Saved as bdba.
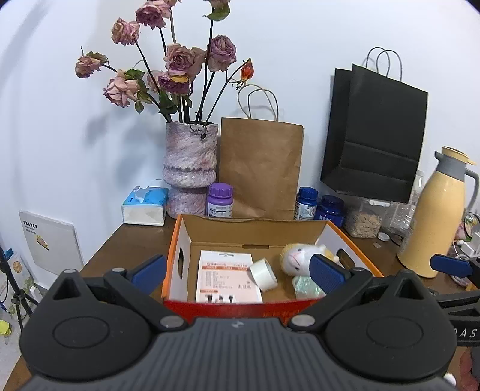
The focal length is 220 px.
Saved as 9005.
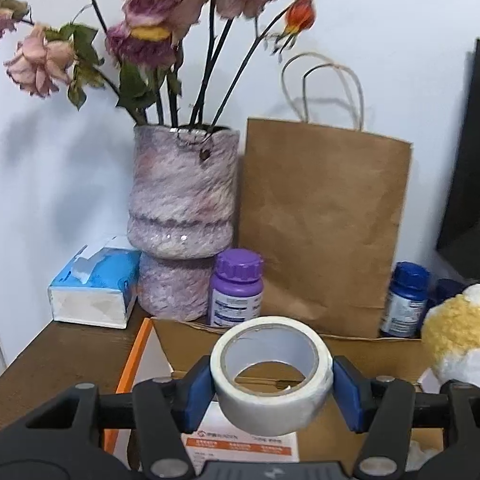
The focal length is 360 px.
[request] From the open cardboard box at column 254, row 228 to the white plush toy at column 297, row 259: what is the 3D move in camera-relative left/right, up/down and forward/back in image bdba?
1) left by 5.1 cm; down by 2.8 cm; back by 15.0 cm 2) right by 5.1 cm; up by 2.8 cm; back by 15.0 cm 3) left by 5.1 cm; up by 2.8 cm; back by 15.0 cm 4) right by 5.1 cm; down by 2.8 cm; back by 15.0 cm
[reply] 4
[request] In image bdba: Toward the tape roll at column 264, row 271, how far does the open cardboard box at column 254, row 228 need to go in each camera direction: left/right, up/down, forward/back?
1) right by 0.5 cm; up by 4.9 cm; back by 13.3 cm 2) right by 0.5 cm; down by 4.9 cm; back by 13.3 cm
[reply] 2
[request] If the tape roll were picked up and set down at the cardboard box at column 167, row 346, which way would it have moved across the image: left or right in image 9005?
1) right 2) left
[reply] 2
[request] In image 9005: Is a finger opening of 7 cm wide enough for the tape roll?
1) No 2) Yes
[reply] 2
